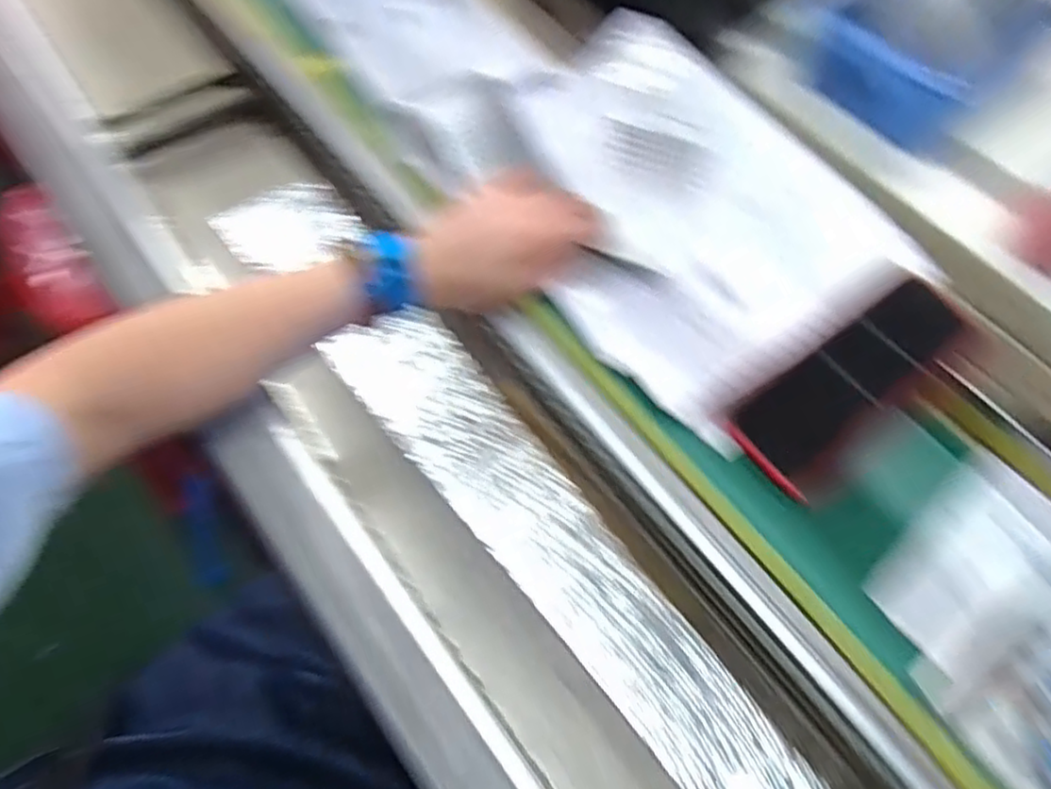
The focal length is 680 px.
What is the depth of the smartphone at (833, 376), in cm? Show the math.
Edge pixels: (935, 290), (758, 467)
Actual size parallel to the image plane ~ 15.8 cm
Apparent size = sqrt((935 - 758)**2 + (467 - 290)**2) = 250 px
Distance = focal length * actual size / apparent size = 680 * 15.8 / 250 = 43.0 cm
